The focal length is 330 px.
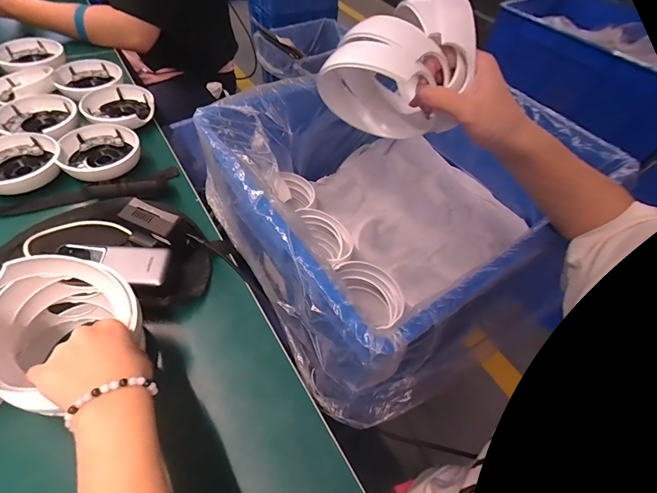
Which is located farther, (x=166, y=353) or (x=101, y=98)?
(x=101, y=98)

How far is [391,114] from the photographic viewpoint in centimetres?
36.5

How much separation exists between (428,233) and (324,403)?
36.1cm

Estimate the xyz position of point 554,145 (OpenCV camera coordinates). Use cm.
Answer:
(21.3, -9.6, 31.2)

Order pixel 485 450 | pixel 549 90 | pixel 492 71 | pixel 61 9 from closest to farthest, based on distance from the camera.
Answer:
pixel 492 71, pixel 485 450, pixel 61 9, pixel 549 90

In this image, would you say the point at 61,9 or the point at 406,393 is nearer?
the point at 406,393

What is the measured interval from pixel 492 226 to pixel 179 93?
0.988 meters

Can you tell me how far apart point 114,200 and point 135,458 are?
1.214ft

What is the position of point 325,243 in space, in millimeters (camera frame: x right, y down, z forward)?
(-4, -5, 572)

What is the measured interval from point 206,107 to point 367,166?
0.337 meters

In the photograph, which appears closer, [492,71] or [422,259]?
[492,71]

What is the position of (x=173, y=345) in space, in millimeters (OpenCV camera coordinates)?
(-185, 119, 396)

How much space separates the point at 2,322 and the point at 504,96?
489 mm

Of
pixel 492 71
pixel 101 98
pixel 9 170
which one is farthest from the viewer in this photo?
pixel 101 98

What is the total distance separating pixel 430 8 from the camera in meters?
0.275

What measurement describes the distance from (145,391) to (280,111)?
0.401 m

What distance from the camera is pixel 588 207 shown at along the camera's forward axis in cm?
33.8

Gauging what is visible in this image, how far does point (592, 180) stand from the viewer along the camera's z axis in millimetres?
325

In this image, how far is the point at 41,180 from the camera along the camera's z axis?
497 millimetres

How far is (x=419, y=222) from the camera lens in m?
0.630

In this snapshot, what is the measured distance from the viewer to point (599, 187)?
1.073 feet

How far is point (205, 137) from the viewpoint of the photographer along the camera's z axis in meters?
0.422

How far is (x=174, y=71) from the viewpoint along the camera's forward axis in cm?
100.7
